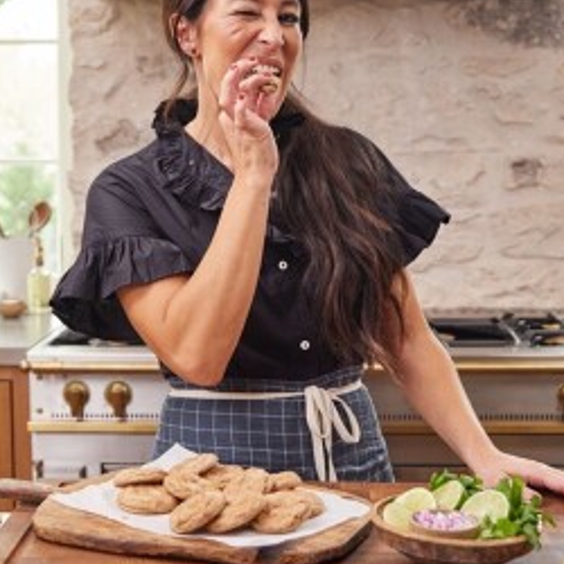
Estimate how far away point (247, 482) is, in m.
1.25
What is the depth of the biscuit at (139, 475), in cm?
130.7
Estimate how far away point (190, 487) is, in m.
1.25
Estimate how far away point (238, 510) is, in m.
1.19
